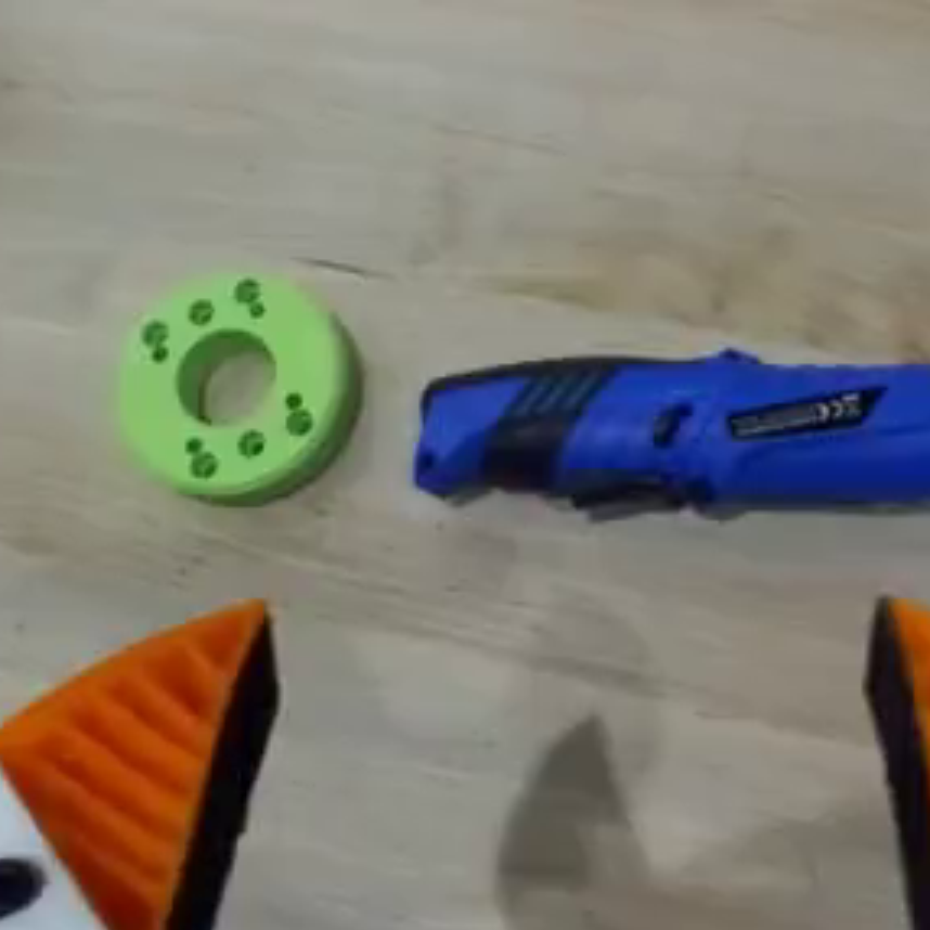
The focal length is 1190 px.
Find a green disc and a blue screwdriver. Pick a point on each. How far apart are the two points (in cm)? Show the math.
Green disc: at (232, 460), depth ≈ 43.2 cm
Blue screwdriver: at (606, 434), depth ≈ 39.7 cm
Offset across the image ≈ 13.4 cm
Depth offset = 43.2 − 39.7 = 3.5 cm
Total distance = √(offset across the image² + depth offset²) = √(13.4² + 3.5²) = 13.8 cm
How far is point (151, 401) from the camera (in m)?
0.441
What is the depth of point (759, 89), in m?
0.458
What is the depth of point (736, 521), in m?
0.423
